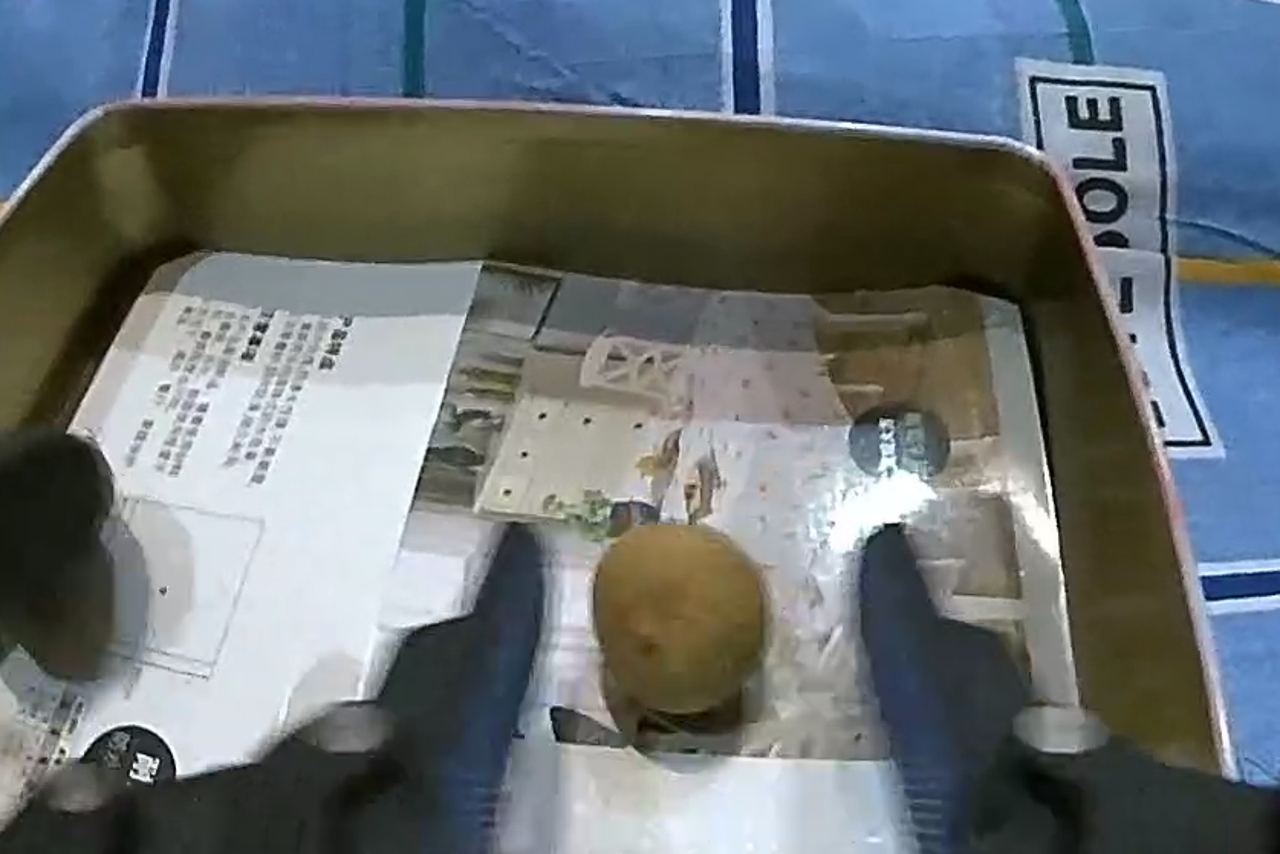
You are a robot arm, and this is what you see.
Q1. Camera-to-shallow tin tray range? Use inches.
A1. approximately 7.1 in

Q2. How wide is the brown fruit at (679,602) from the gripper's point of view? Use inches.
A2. approximately 0.9 in

